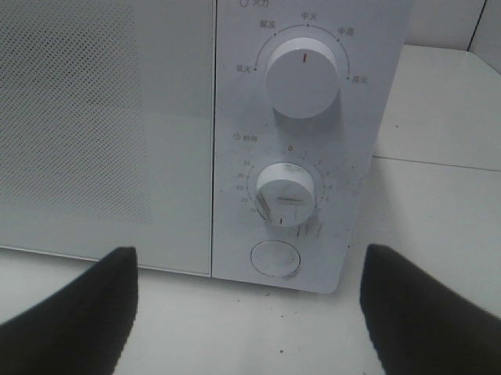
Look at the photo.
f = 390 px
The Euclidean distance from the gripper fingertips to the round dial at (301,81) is 10.9 centimeters.
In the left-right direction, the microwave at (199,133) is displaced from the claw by 2.8 centimeters to the left.
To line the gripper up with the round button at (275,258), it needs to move 2.1 centimeters to the right.
